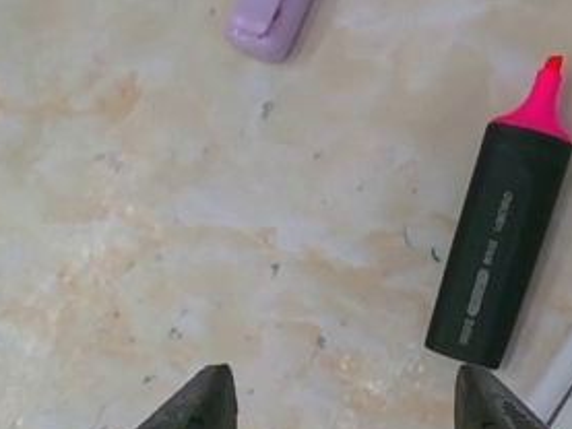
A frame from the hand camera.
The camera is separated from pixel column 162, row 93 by 330 millimetres.
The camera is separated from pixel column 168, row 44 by 333 millimetres.
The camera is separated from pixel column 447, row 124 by 293 millimetres.
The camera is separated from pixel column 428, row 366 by 278 millimetres.
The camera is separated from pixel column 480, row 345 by 263 millimetres.
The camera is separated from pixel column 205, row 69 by 327 millimetres.
